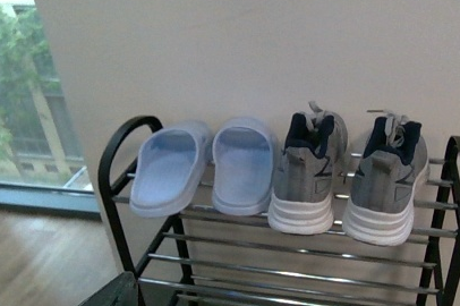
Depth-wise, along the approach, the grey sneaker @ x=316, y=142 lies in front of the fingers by 415 mm.
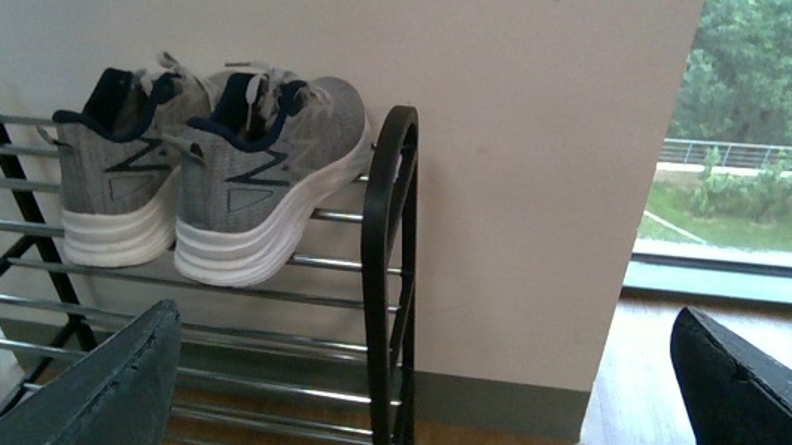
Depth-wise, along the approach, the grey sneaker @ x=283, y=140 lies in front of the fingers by 305 mm.
